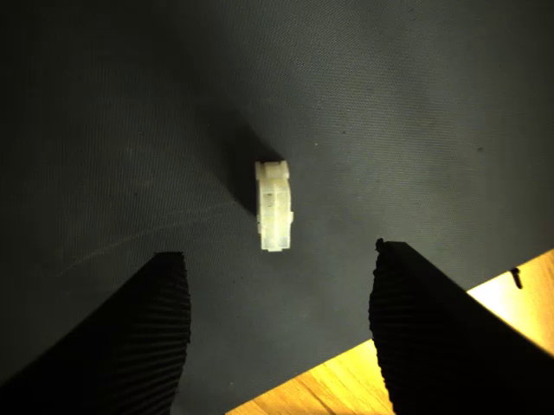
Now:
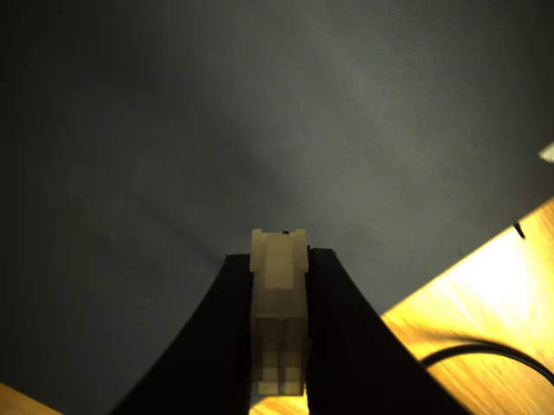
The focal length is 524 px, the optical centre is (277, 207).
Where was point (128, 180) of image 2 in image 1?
[11, 157]
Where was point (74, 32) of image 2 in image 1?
out of view
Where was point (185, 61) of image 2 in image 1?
[104, 12]
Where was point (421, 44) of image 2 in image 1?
[416, 46]
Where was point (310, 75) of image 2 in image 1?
[270, 61]
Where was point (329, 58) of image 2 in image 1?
[298, 42]
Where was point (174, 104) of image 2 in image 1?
[83, 66]
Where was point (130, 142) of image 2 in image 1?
[17, 107]
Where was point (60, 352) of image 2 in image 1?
out of view
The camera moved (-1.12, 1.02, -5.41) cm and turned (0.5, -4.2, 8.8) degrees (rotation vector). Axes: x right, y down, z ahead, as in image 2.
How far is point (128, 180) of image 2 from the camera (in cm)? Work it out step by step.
Match in image 1: (11, 157)
Lens distortion: small
With the camera's turn undone = (11, 157) rotated by (-0.5, 4.2, -8.8) degrees = (54, 200)
Disparity in x = 54 − 128 = -74 px
Pixels from centre = 54 − 277 = -223 px
Depth = (focal length × move right − pixels from centre × move ahead) / disparity = (524 × (-1.12) − (-223) × (-5.41)) / (-74) = (-586.88 − 1206.43) / (-74) = -1793.31 / (-74) = 24.2 cm
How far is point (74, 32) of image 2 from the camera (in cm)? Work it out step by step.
Match in image 1: out of view, so can't triangulate
Depth ≈ 21.4 cm
